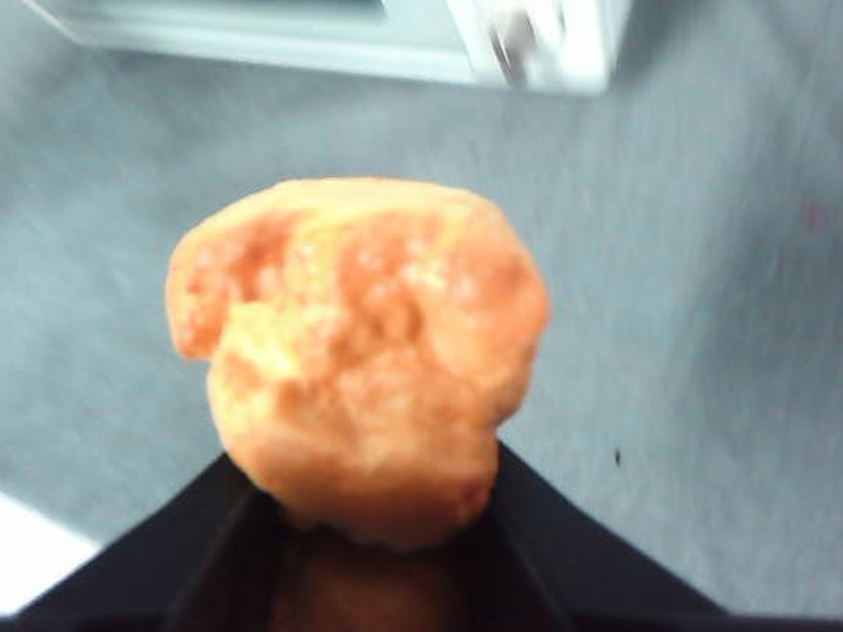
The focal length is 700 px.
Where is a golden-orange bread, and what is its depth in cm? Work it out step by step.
Position in the image: (359, 343)
Opposite edges: (167, 296), (521, 396)
Size in the image = √((521 − 167)² + (396 − 296)²) = 368 px
True size ≈ 4.5 cm
Depth = focal length × true size ÷ size in the image = 700 × 4.5 ÷ 368 = 8.6 cm
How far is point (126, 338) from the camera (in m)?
0.416
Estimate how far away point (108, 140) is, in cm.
47.5
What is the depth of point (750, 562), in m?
0.272
